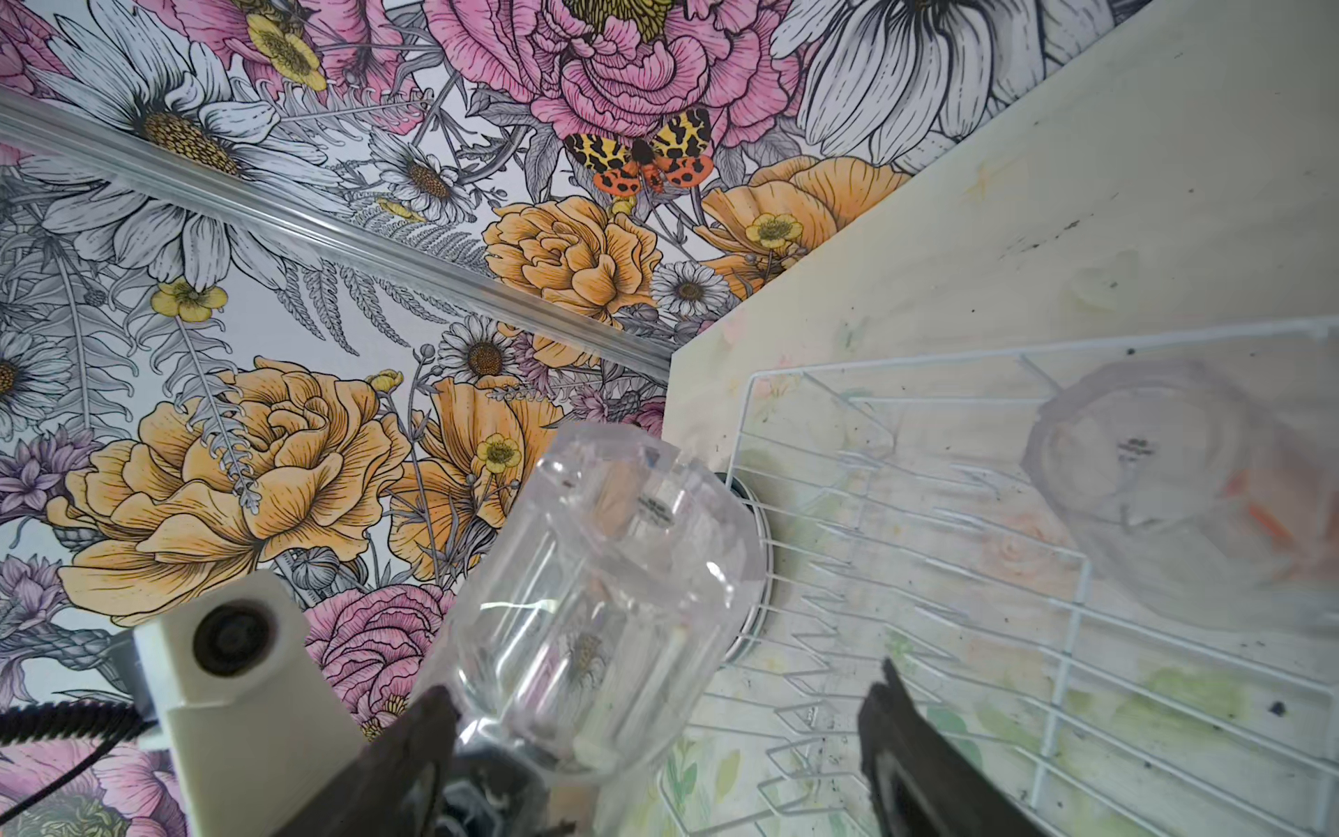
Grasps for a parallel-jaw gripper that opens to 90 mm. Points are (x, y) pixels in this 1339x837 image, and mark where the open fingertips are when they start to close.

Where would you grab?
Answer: [[982, 668], [1181, 762]]

